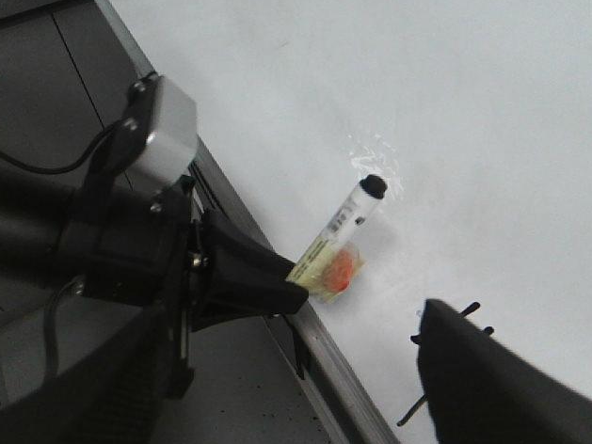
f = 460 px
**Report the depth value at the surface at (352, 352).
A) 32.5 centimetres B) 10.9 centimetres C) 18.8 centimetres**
A

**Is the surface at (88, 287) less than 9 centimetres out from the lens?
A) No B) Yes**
A

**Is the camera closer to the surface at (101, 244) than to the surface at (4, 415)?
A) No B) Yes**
A

